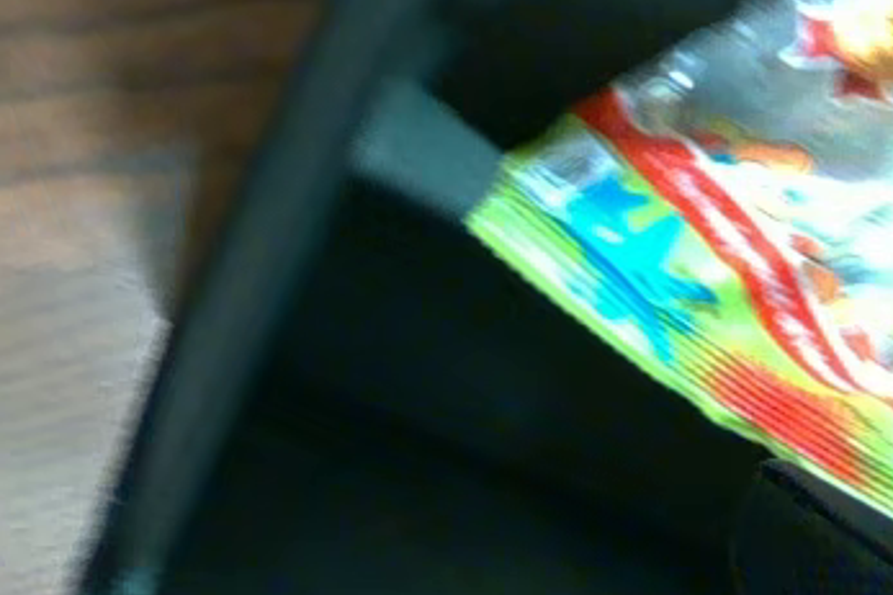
The candy packet seen at (x=840, y=215), left or right of the fingertips, and how much (cm)? Number only. Count right as positive. Answer: 9
how far in front of the tool tip is the candy packet seen at (x=840, y=215), along the approach
(in cm) Number only. Answer: 6
